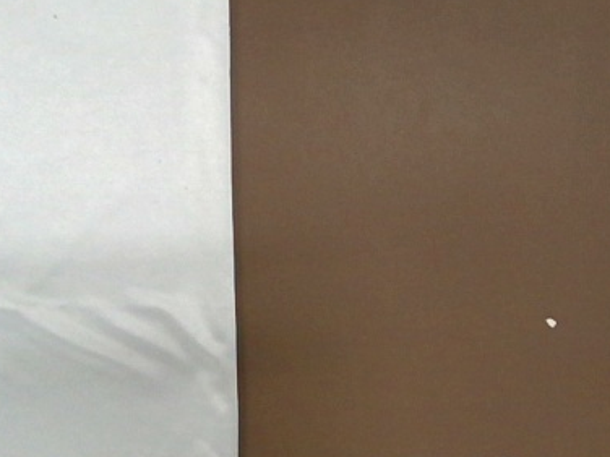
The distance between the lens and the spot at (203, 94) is 0.567 m.
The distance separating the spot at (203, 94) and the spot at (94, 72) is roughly 0.096 m.
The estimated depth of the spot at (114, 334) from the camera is 0.585 m.
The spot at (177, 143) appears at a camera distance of 0.571 m.
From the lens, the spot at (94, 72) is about 0.565 m away.
